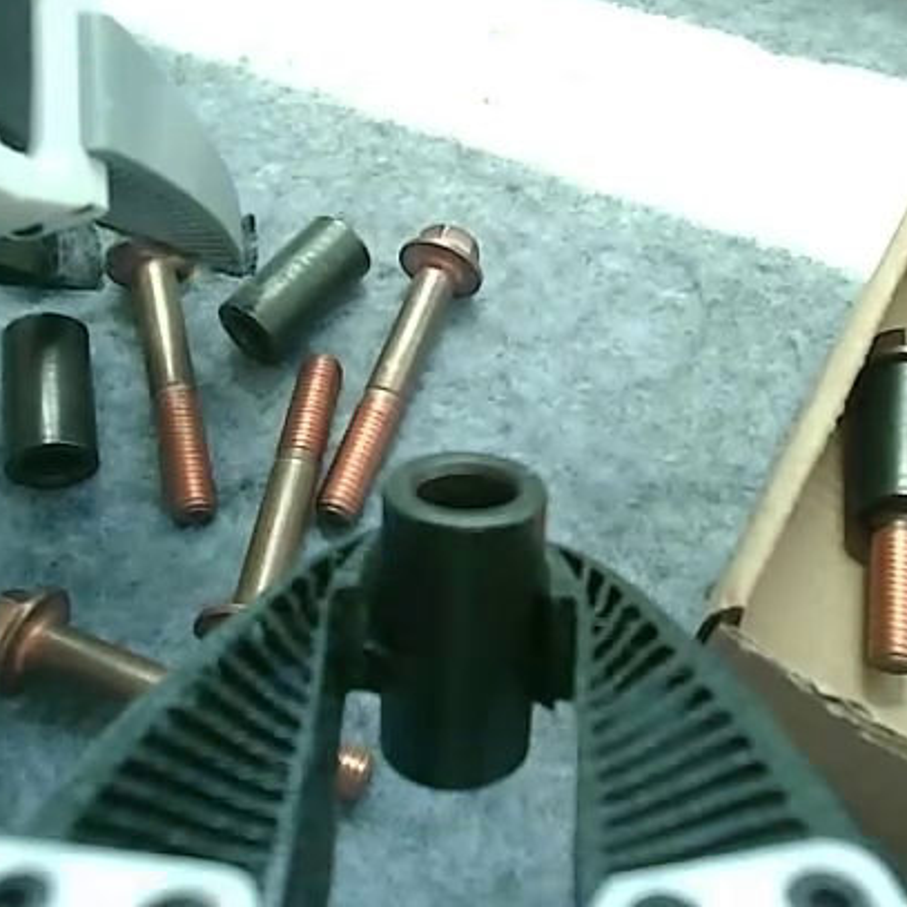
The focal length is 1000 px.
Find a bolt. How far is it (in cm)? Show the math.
Pixel: (440, 259)
Opposite edges: (358, 515), (455, 225)
Size in the image = sqrt((455 - 358)^2 + (515 - 225)^2) = 306 px
Actual size ≈ 7.2 cm
Distance = focal length * actual size / size in the image = 1000 * 7.2 / 306 = 23.5 cm
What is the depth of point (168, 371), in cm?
21.7
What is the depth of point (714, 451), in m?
0.22
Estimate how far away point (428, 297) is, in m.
0.23
